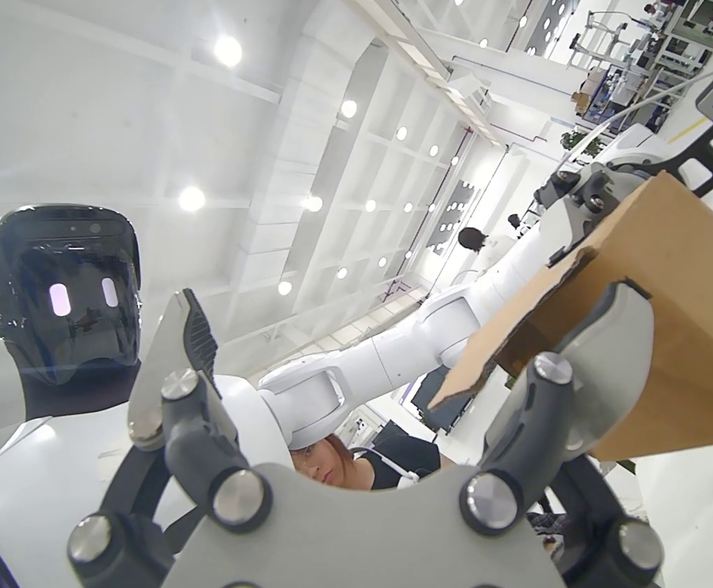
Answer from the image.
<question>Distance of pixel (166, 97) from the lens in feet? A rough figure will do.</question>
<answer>10ft.</answer>
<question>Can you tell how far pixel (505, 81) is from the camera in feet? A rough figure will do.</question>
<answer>13ft.</answer>
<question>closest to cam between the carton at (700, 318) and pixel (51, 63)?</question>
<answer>The carton at (700, 318).</answer>
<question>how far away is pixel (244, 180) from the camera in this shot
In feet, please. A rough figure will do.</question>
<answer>14ft.</answer>
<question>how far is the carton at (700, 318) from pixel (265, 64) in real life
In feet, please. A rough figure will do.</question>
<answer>15ft.</answer>
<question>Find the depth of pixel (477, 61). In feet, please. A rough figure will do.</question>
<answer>13ft.</answer>
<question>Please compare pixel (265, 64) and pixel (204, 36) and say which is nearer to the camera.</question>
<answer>Pixel (204, 36).</answer>
